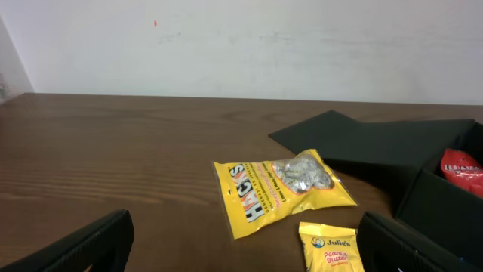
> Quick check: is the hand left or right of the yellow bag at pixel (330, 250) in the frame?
Left.
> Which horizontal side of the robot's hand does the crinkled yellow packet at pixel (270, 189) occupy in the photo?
Right.
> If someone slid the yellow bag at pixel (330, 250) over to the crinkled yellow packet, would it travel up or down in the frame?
Up.
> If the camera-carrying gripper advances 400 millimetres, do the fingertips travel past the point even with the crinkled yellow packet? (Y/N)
Y.
